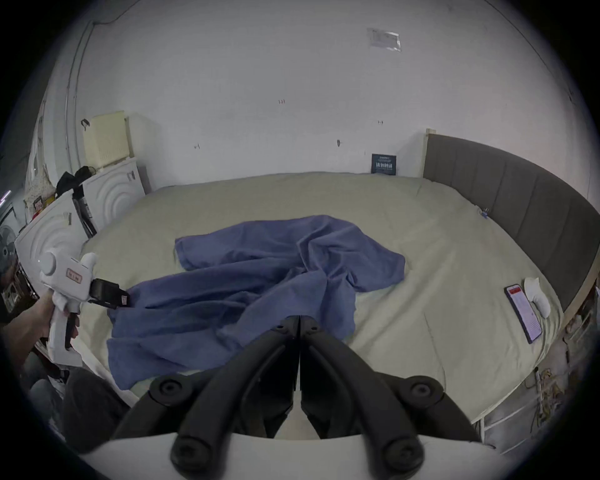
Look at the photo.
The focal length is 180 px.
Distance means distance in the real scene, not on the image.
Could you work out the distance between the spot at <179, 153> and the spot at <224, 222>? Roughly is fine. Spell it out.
One hundred six centimetres
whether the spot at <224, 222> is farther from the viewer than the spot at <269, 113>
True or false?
False
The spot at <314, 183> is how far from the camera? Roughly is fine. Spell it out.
Eighty centimetres
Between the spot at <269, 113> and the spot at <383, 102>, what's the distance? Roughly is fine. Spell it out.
Seventy centimetres
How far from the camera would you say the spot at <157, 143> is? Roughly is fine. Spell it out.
Ninety-seven centimetres
